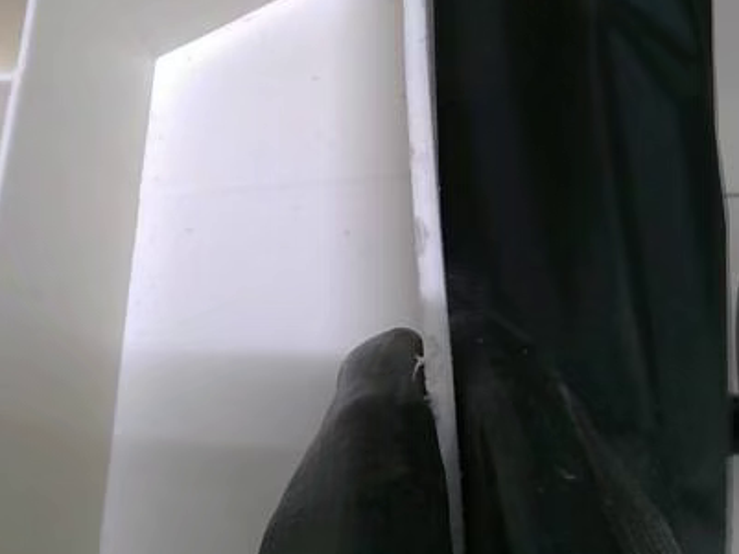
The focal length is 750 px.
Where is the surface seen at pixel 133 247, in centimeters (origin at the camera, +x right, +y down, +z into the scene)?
(-5.0, -0.6, 15.7)

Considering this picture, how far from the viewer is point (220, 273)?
0.496 feet

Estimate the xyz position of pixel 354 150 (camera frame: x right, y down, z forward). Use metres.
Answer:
(-0.003, -0.026, 0.153)

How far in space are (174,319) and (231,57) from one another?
0.064 metres

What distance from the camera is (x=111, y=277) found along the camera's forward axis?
149mm

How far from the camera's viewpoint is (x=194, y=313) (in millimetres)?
148

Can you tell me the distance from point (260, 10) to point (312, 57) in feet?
0.075

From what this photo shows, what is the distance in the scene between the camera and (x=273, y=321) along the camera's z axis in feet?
0.472

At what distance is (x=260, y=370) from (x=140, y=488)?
3.0cm

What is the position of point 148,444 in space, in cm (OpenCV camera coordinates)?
(-4.1, 3.1, 13.8)

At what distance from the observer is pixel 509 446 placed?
66mm

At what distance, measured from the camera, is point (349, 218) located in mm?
148

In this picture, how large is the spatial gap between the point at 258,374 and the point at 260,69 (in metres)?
0.071

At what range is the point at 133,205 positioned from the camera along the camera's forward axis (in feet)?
0.524

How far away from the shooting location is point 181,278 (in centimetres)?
15.2

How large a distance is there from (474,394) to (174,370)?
0.086 meters

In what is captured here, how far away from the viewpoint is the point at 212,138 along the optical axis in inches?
6.51
